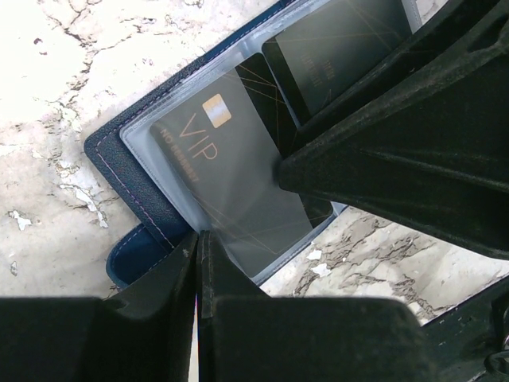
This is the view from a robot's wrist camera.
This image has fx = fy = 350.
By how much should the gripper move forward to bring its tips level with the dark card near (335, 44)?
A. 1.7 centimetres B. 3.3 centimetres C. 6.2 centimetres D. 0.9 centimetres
C

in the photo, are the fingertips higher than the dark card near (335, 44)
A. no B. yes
A

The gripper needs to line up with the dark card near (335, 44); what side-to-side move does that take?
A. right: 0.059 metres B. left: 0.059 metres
A

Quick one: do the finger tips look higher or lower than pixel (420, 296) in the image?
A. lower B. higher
B

